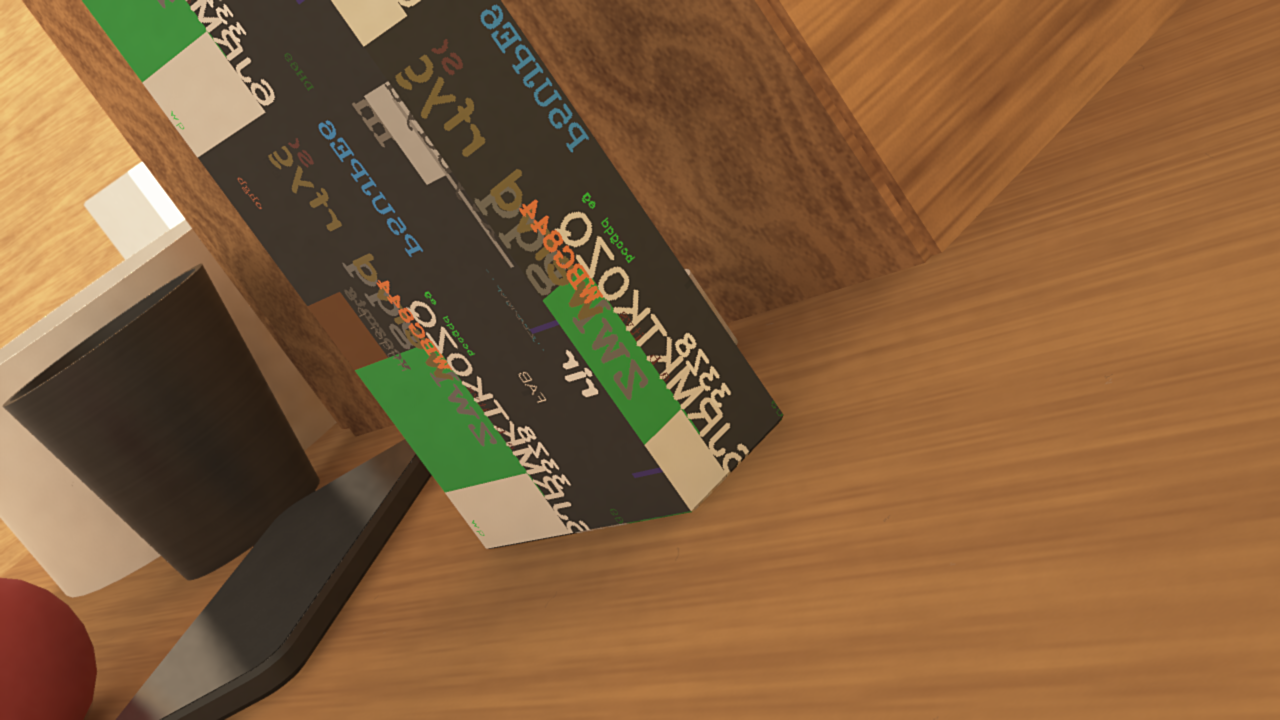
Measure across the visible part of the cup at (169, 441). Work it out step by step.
Physical span ≈ 6.8 cm
Endpoints: (97, 494), (262, 375)
Apparent span = √((262 − 97)² + (494 − 375)²) = 203 px
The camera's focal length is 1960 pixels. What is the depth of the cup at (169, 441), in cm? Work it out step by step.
Depth = focal length × physical span / apparent span = 1960 × 6.8 / 203 = 65.7 cm
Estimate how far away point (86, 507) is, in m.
0.756
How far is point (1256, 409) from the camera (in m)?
0.299
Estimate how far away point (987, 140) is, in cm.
48.9
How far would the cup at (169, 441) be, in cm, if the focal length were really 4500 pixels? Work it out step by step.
Depth = focal length × physical span / apparent span = 4500 × 6.8 / 203 = 150.7 cm
